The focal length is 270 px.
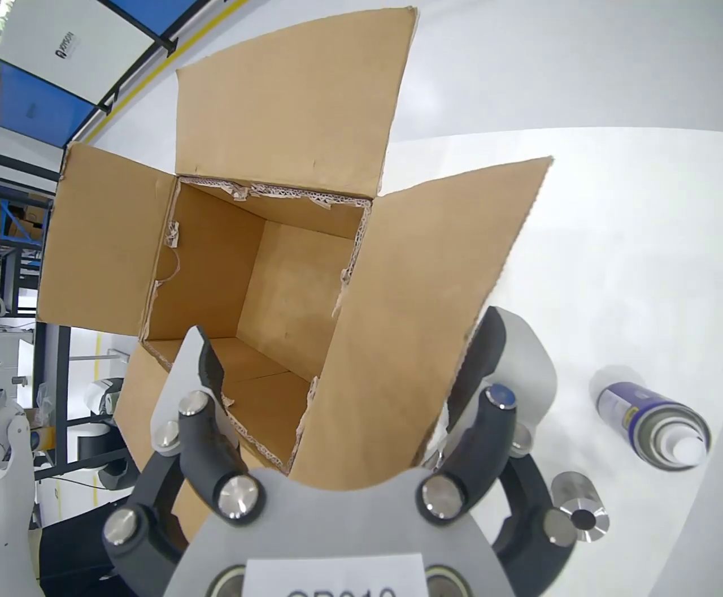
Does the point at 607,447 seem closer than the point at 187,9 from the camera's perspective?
Yes

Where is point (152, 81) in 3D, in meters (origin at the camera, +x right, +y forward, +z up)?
(-1.638, 2.168, 1.850)

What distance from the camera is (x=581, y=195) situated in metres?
0.254

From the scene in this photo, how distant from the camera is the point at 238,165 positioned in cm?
27.9

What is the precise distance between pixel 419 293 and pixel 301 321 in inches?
12.19

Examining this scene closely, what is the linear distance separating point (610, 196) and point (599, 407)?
19.9 centimetres

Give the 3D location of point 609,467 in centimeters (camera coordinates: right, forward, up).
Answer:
(23.8, 22.8, -15.0)

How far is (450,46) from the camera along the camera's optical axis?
96.0 cm

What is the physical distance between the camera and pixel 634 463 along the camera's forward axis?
0.712 feet

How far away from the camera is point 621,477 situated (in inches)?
8.73

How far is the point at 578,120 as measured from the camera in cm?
74.7

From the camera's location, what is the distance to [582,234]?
25.3cm

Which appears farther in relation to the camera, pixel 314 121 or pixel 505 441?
pixel 314 121

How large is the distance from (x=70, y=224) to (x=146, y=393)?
0.738 ft

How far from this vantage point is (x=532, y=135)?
27.8cm

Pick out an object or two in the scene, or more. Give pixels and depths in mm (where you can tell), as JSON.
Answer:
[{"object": "spray can", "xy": [649, 419]}, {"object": "white table", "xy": [622, 225], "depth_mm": 236}, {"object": "cardboard box", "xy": [270, 273], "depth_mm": 472}, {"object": "small metal cylinder", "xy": [578, 502], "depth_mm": 208}]

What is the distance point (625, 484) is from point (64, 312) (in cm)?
63.4

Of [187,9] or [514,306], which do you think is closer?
[514,306]
